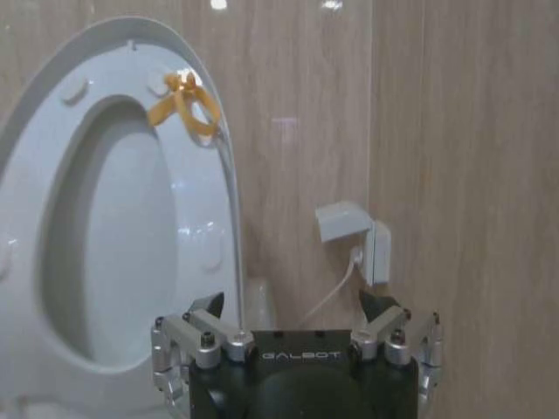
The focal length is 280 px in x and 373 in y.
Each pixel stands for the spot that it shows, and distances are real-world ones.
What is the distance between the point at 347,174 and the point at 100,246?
0.536m

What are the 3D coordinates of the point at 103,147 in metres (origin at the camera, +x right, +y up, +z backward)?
(-0.276, 0.078, -0.426)

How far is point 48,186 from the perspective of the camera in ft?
1.280

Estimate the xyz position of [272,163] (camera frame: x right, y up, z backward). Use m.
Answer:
(-0.030, 0.098, -0.706)

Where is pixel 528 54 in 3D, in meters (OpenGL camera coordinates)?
(0.236, 0.118, -0.277)

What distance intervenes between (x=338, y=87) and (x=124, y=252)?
538mm

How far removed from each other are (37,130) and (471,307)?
613mm

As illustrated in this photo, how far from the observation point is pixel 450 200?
398 mm

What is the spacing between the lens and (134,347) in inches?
17.16

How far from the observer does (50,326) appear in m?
0.382

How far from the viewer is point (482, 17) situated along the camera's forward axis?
0.336 m

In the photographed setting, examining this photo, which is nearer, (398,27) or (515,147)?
(515,147)

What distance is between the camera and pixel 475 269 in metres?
0.349

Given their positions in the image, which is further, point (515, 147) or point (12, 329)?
point (12, 329)

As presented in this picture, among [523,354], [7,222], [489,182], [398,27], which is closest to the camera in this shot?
[523,354]

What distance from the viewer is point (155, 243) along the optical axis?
431mm

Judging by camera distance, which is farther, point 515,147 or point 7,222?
point 7,222

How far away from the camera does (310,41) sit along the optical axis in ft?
2.245

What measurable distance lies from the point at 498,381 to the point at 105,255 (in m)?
0.533

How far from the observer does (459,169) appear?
37.6 centimetres

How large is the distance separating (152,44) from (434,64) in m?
0.426

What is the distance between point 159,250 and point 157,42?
0.233 meters

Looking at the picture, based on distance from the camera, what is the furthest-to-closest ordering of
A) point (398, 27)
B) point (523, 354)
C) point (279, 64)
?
1. point (279, 64)
2. point (398, 27)
3. point (523, 354)
